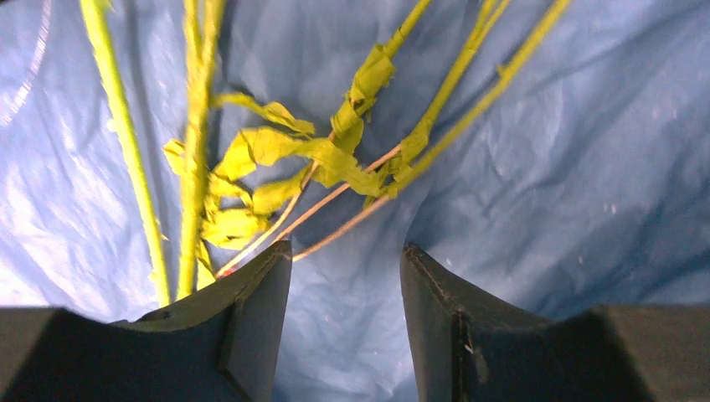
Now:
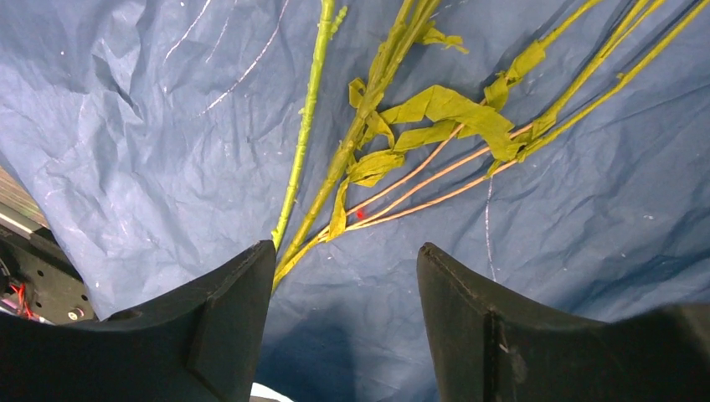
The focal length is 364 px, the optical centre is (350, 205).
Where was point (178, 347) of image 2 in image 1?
on the gripper
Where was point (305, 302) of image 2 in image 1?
hidden
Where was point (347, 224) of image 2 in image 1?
hidden
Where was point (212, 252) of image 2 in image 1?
hidden
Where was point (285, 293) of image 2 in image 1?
hidden
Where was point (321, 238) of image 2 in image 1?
hidden
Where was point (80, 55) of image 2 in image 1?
out of view
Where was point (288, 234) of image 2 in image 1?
hidden
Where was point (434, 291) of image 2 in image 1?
on the gripper
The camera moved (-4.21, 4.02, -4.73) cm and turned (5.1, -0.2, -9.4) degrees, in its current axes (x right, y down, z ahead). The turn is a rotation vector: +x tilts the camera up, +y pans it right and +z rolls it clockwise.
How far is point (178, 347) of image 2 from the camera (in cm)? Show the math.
Match in image 1: it moves with the camera, so can't triangulate
Estimated depth ≈ 6.8 cm
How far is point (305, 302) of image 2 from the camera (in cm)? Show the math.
Match in image 1: hidden, so can't triangulate
Estimated depth ≈ 24.9 cm
